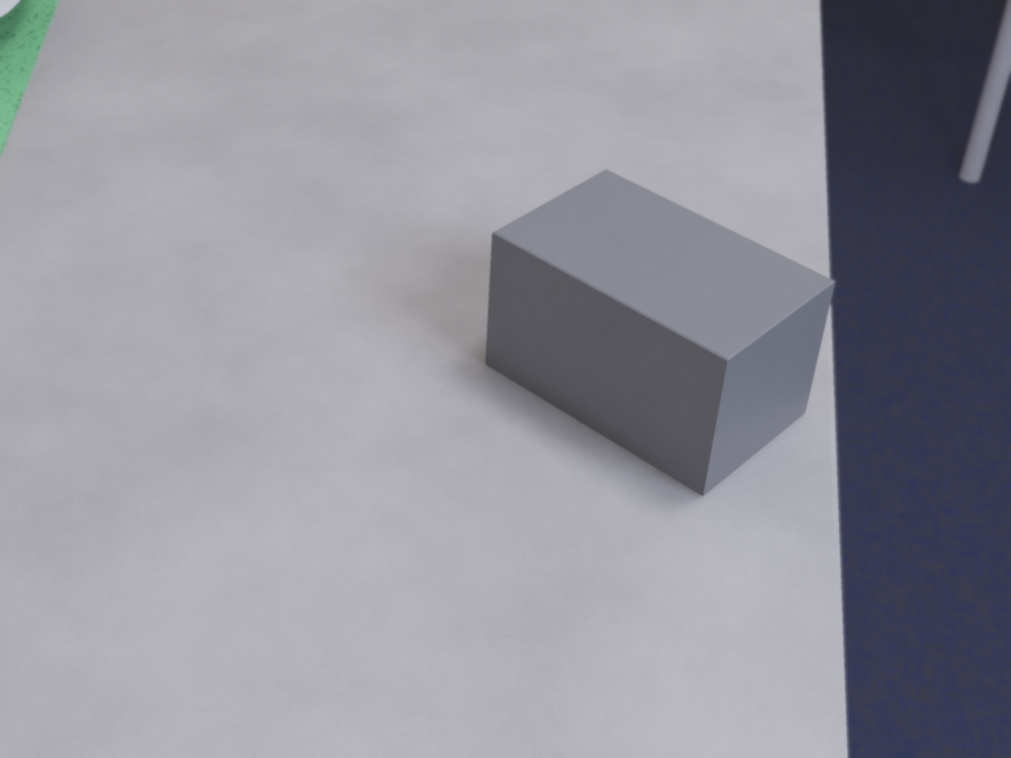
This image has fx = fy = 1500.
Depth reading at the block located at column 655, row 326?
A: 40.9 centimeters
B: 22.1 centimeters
A
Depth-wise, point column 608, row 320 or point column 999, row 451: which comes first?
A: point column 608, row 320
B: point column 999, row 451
A
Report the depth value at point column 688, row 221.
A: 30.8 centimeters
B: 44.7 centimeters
B
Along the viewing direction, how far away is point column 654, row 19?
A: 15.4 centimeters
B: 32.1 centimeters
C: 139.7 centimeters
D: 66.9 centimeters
D
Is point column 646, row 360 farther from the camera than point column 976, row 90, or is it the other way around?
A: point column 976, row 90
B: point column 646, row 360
A
